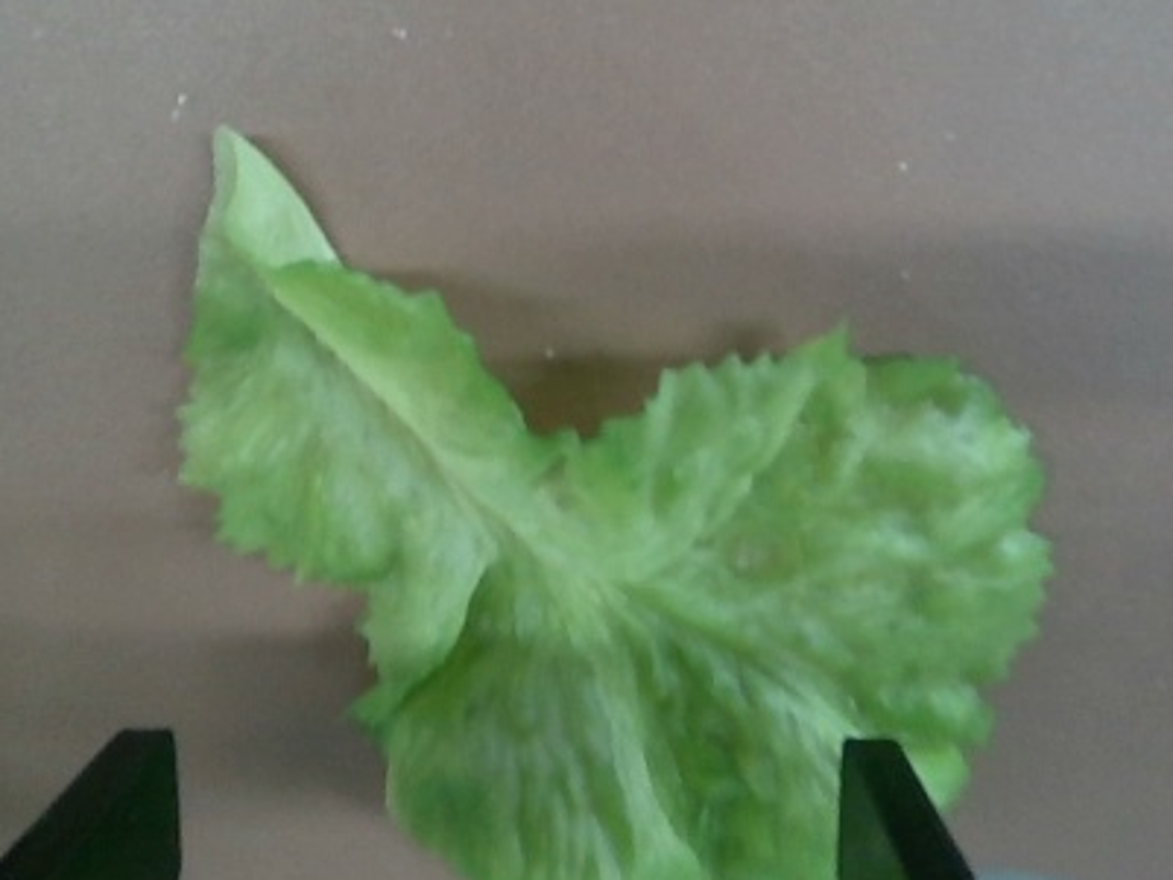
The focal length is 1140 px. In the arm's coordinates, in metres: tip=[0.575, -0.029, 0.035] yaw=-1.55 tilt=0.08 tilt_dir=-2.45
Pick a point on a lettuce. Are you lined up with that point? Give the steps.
Lettuce: pixel (633, 630)
Where the gripper would land: (518, 675)
Offset right in the image ≈ 0.020 m
Offset up in the image ≈ 0.007 m
Image right, in the arm's axes = (cos(yaw), sin(yaw)) = (cos(-1.55), sin(-1.55)) = (0.021, -1.000)
Image up, in the arm's axes = (-sin(yaw), cos(yaw)) = (1.000, 0.021)
Move = offset right * image right + offset up * image up = 0.020 * (0.021, -1.000) + 0.007 * (1.000, 0.021) = (0.007, -0.020) m
Target = tip + move = (0.575, -0.029) + (0.007, -0.020) = (0.582, -0.049) m
Length of the move = sqrt(0.007^2 + (-0.020)^2) = 0.021 m
Lined up (within 0.02 m)? 0.021 >= 0.02, so no
